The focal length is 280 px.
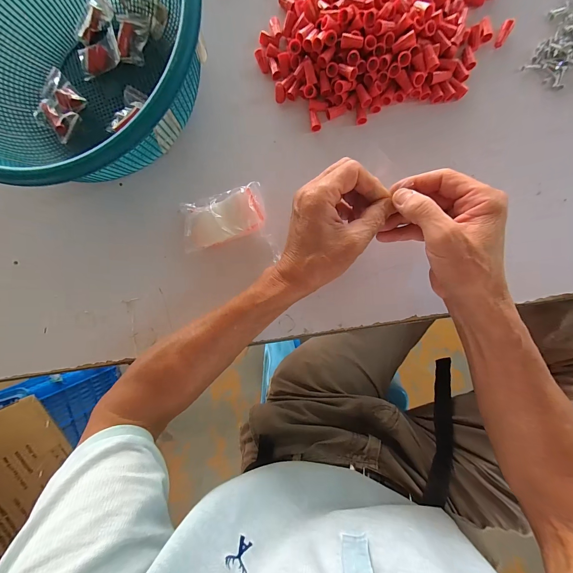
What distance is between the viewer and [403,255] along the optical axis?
312mm

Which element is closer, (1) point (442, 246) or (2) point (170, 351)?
(1) point (442, 246)

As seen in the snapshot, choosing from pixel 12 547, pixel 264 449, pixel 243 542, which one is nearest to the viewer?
pixel 12 547

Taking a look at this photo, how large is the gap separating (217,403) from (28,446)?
601 millimetres

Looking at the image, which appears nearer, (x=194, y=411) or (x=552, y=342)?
(x=552, y=342)

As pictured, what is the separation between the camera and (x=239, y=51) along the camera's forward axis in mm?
332

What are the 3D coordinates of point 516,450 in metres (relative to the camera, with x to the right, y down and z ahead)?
(0.217, 0.154, 0.263)

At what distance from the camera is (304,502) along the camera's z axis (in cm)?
29.5

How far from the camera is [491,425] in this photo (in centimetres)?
27.9

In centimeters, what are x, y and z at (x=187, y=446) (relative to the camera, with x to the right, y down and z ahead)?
(-39.1, 63.4, 110.4)

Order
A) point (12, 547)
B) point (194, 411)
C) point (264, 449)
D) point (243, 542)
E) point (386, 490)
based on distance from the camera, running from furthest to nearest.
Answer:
point (194, 411) → point (264, 449) → point (386, 490) → point (243, 542) → point (12, 547)

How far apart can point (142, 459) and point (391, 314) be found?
28.4 cm

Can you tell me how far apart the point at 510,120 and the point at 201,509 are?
49.0 centimetres

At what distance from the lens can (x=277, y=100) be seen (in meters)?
0.33

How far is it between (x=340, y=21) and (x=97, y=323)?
0.45 metres

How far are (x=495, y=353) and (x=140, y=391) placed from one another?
1.083 ft

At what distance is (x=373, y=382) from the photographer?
445 millimetres

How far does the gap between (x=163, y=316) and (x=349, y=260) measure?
233mm

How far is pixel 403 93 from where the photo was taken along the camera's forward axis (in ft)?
1.00

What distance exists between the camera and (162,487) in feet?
0.79

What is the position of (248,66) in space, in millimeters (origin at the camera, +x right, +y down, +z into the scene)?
(-44, -260, 329)

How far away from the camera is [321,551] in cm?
23.4

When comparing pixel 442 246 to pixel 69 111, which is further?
pixel 69 111
